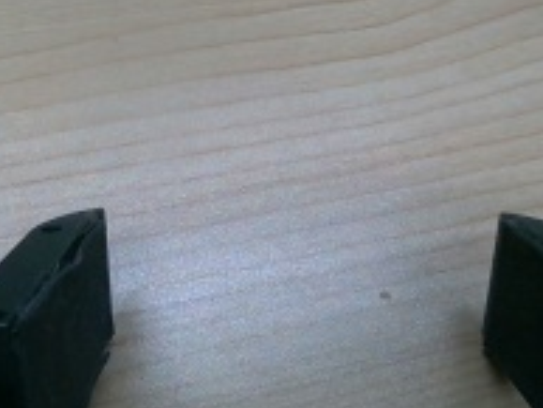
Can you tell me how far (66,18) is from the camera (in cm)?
14.1

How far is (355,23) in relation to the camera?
144 millimetres

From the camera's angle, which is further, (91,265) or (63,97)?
(63,97)

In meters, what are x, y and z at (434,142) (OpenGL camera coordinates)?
(0.033, 0.013, -0.127)

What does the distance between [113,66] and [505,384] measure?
0.328 feet

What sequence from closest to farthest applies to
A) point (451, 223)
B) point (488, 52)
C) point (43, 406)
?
1. point (43, 406)
2. point (451, 223)
3. point (488, 52)

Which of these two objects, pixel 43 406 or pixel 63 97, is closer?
pixel 43 406

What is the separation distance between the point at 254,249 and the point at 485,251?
0.140 ft

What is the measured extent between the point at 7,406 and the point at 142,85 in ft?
0.272

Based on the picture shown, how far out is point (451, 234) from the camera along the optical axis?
11.6 cm

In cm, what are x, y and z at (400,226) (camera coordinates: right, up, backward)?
(2.4, -0.4, -11.6)

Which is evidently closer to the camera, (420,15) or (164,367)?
(164,367)

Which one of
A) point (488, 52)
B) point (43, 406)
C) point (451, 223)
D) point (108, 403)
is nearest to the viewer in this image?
point (43, 406)

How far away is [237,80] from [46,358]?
8.1 centimetres

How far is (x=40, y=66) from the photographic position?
0.133 meters

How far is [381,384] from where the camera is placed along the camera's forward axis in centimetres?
10.0

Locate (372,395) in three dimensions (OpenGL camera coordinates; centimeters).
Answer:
(1.6, -3.1, -9.9)

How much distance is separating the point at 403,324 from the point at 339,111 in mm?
48

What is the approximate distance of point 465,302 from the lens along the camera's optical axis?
0.109 m

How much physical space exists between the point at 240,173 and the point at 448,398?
0.182 feet

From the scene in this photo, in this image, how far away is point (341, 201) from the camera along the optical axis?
0.388 feet

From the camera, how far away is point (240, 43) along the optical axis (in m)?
0.139

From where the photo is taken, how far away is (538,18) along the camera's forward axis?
14.8cm
